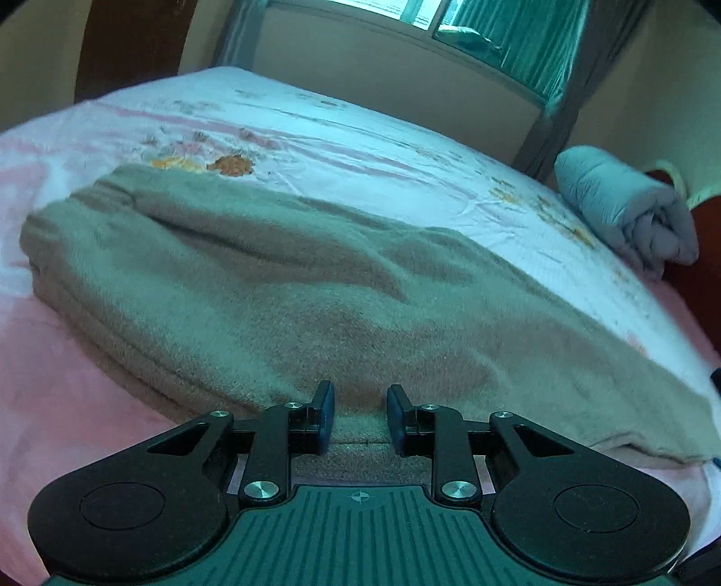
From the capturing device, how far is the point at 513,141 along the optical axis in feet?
5.22

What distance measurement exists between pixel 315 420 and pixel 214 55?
5.797 feet

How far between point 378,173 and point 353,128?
286 mm

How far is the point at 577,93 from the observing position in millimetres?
1272

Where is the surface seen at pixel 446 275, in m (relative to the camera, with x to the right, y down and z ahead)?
(0.063, -0.028, 0.244)

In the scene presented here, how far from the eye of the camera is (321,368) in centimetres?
15.4

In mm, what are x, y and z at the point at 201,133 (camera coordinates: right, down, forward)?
(-229, -256, 397)

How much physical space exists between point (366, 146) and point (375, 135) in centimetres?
15.8

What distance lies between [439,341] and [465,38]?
2012mm

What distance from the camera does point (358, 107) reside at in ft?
3.37

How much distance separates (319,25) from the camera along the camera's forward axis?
1.19 meters

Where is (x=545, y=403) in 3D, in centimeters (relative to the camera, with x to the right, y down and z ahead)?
(11.9, 5.9, 19.0)

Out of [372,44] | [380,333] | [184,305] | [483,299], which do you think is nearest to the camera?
[184,305]

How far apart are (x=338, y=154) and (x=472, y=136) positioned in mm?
1456

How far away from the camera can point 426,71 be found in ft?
4.46

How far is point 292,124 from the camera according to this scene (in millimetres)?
561

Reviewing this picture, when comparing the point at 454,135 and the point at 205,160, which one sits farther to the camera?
the point at 454,135

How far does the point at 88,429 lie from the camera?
3.90 inches

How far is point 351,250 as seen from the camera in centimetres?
22.2

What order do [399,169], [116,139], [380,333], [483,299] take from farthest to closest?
1. [399,169]
2. [116,139]
3. [483,299]
4. [380,333]

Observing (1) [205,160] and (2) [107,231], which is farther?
(1) [205,160]

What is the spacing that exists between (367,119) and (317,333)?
88.0 centimetres

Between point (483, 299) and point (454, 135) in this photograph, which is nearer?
point (483, 299)
